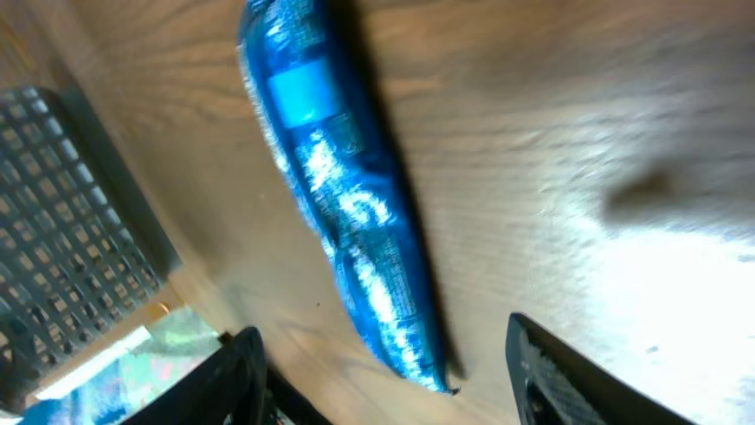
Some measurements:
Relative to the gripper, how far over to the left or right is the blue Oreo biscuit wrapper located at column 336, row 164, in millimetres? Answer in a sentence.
The left/right displacement of the blue Oreo biscuit wrapper located at column 336, row 164 relative to the tool tip is 13 millimetres left.

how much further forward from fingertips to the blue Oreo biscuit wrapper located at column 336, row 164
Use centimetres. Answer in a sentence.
Depth-wise, along the approach, the blue Oreo biscuit wrapper located at column 336, row 164 lies in front of the fingers by 5.6 centimetres.

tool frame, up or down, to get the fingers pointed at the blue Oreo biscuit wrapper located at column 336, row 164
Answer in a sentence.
In the end effector's frame, pointing straight at the blue Oreo biscuit wrapper located at column 336, row 164 requires the gripper to move up.

